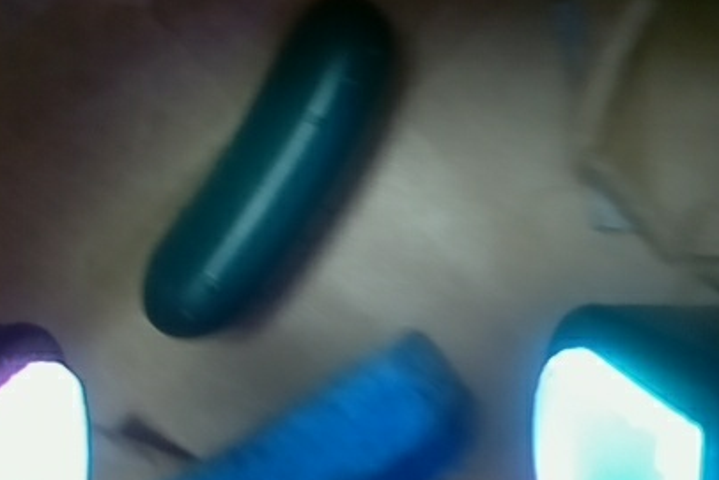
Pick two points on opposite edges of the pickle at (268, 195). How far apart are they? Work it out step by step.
Physical span ≈ 7.4 cm
Edges: (181, 337), (382, 12)
Span in pixels = √((382 − 181)² + (337 − 12)²) = 382 px
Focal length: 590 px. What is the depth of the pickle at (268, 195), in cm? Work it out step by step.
Depth = focal length × physical span ÷ span in pixels = 590 × 7.4 ÷ 382 = 11.4 cm
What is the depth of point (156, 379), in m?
0.126
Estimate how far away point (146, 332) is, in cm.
12.8
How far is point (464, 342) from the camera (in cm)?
11.2
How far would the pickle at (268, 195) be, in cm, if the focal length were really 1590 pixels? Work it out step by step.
Depth = focal length × physical span ÷ span in pixels = 1590 × 7.4 ÷ 382 = 30.8 cm
